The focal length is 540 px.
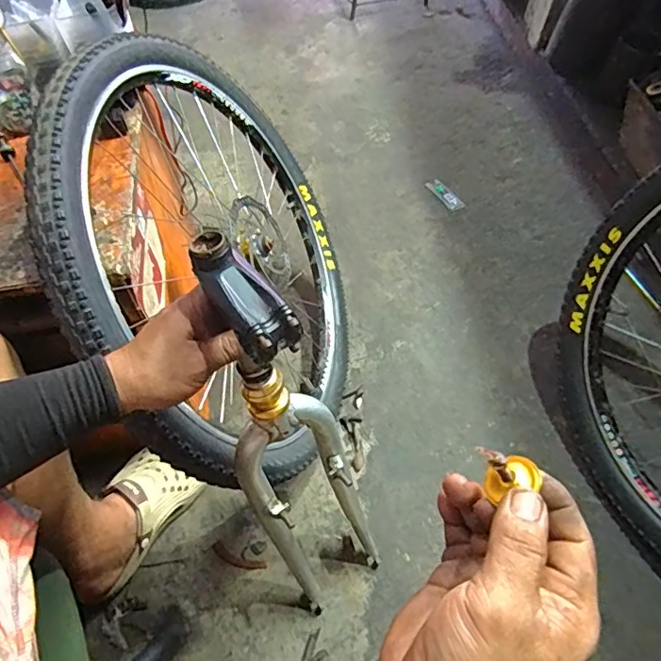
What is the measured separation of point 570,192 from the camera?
1271 mm

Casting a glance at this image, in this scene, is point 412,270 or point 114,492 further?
point 412,270

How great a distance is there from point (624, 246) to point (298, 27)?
128.5 centimetres

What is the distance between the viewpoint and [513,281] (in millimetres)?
1129

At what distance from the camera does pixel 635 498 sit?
86.6 centimetres

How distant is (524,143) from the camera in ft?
4.502

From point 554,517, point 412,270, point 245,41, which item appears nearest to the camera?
point 554,517

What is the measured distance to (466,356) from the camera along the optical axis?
104.6cm

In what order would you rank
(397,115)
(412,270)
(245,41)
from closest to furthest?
(412,270), (397,115), (245,41)

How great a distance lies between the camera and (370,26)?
1.647 metres

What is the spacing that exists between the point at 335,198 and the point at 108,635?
0.958 metres

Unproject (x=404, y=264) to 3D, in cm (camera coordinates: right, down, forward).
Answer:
(15.5, -14.2, 116.3)

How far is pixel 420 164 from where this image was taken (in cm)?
133.5

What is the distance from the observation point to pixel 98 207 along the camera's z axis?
2.015ft

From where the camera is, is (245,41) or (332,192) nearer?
(332,192)

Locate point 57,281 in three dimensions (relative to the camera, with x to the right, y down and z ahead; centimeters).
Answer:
(-26.1, -4.7, 49.8)

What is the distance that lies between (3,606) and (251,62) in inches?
60.92

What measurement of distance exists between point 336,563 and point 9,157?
2.439 feet

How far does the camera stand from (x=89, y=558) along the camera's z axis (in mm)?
727

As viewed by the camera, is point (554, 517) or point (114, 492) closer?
point (554, 517)

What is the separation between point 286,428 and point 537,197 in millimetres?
947

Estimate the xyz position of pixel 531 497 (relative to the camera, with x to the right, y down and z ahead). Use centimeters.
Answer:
(10.3, 8.6, 29.1)

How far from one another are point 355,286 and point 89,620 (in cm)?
74.2
